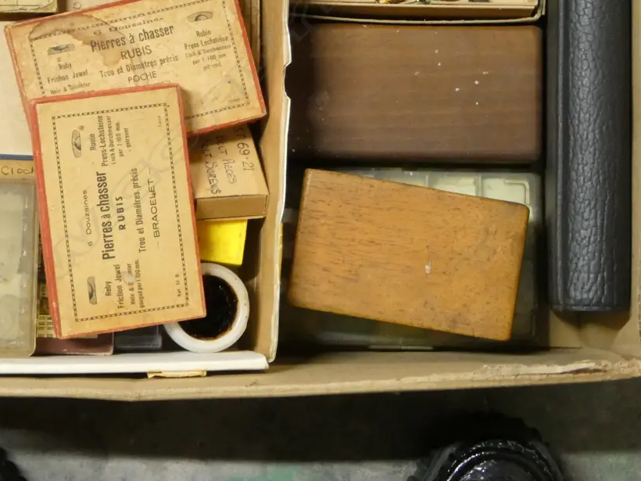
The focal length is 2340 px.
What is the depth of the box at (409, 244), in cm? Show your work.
Opposite edges: (295, 236), (520, 273)
Actual size ≈ 12.4 cm
Apparent size = √((520 - 295)² + (273 - 236)²) = 228 px
Distance from the camera = focal length × actual size / apparent size = 2340 × 12.4 / 228 = 127.3 cm
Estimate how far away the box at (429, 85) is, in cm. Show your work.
Opposite edges: (287, 91), (542, 96)
Actual size ≈ 14.2 cm
Apparent size = √((542 - 287)² + (96 - 91)²) = 255 px
Distance from the camera = focal length × actual size / apparent size = 2340 × 14.2 / 255 = 130.3 cm
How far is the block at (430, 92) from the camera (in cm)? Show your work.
Opposite edges: (286, 90), (541, 93)
Actual size ≈ 14.2 cm
Apparent size = √((541 - 286)² + (93 - 90)²) = 255 px
Distance from the camera = focal length × actual size / apparent size = 2340 × 14.2 / 255 = 130.3 cm
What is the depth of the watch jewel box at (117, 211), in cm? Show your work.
Opposite edges: (100, 91), (126, 330)
Actual size ≈ 12.4 cm
Apparent size = √((126 - 100)² + (330 - 91)²) = 240 px
Distance from the camera = focal length × actual size / apparent size = 2340 × 12.4 / 240 = 120.9 cm
